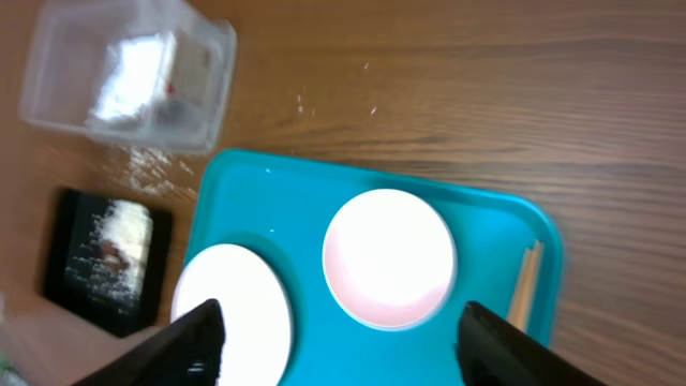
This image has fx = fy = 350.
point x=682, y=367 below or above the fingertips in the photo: Below.
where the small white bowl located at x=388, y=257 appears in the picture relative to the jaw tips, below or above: Above.
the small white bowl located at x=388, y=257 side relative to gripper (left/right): Right.
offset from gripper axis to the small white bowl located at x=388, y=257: Right 4.3 centimetres, down 11.7 centimetres.
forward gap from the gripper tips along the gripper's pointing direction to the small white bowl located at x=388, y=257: 19.4 centimetres.
